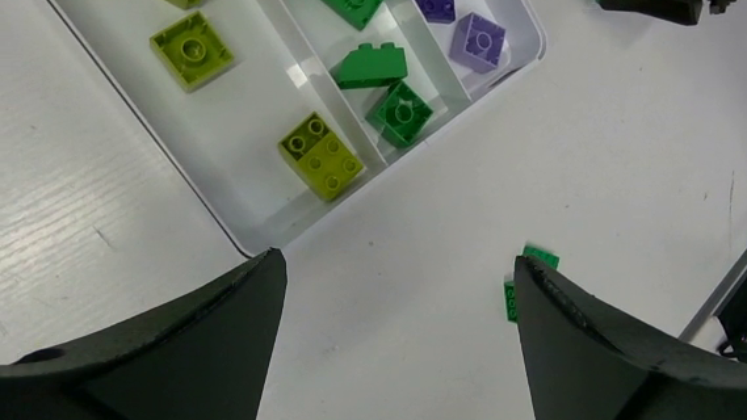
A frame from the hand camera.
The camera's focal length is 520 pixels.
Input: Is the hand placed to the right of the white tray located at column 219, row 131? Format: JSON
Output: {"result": true}
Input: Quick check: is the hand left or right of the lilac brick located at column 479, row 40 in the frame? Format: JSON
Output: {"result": "left"}
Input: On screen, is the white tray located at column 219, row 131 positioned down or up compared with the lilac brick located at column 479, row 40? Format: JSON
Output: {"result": "down"}
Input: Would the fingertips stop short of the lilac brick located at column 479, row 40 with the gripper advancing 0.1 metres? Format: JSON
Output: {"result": true}
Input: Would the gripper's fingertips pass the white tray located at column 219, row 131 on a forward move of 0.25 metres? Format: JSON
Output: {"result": true}
